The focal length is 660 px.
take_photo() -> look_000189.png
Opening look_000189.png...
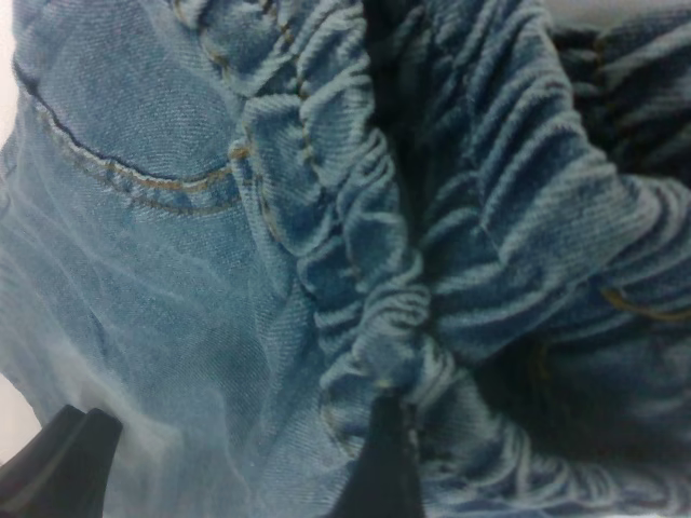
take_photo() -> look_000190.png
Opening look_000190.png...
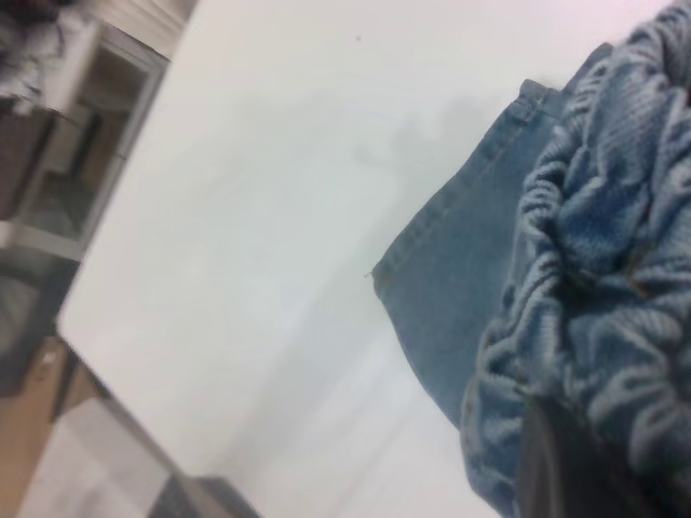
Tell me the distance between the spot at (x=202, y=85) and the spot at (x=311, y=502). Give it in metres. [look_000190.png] ~0.533 metres
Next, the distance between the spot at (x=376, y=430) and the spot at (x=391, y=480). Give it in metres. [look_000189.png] About 0.017 metres, straight-line.
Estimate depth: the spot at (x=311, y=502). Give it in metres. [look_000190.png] Somewhere near 0.482 metres.
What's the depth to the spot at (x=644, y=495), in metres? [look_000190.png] The spot at (x=644, y=495) sits about 0.112 metres away.
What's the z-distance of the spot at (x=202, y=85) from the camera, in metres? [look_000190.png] I'd say 0.809 metres.
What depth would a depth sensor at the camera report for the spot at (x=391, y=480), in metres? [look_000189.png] Its depth is about 0.094 metres.
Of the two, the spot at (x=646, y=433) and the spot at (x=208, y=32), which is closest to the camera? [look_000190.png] Going with the spot at (x=646, y=433).
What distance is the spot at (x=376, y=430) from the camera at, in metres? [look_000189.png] About 0.111 metres.
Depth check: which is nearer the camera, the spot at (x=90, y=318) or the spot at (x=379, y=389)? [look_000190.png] That's the spot at (x=379, y=389).
